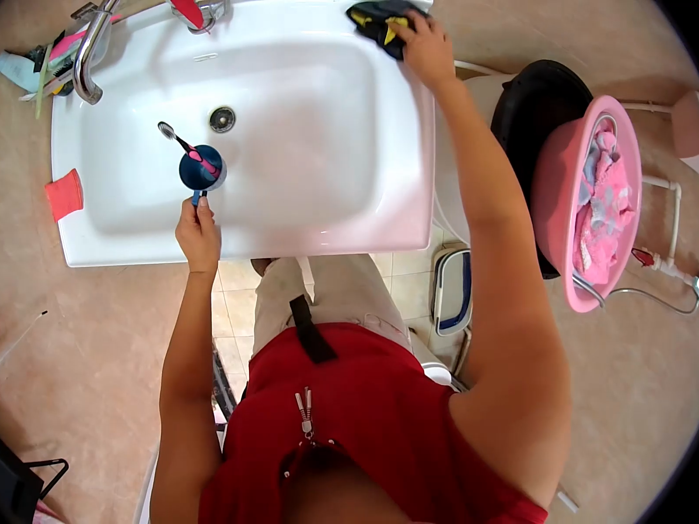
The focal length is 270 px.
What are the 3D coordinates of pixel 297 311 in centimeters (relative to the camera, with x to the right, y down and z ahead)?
(-9.1, 8.8, 46.5)

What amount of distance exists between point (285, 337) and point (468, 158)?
0.380 meters

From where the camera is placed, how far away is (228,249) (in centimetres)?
45.5

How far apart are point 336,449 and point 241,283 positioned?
1.196m

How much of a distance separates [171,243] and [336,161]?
1.186 feet

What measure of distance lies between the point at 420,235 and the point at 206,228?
1.196 ft

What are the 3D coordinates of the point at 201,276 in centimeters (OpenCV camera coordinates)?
(-22.8, 2.5, 36.9)

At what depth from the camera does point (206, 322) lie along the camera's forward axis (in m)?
0.376

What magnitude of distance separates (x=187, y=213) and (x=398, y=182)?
35.5 centimetres

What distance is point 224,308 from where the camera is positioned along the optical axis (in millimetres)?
1293

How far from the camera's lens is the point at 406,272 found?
57.09 inches

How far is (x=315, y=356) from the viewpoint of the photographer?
35.2cm

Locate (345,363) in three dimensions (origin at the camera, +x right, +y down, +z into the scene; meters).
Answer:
(-0.004, 0.133, 0.335)

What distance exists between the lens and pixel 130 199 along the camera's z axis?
1.311 ft

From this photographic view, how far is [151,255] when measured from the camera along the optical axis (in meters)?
0.437

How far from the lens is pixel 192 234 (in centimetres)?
35.5

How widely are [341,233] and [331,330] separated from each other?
0.174 m

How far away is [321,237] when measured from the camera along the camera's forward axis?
0.474 meters
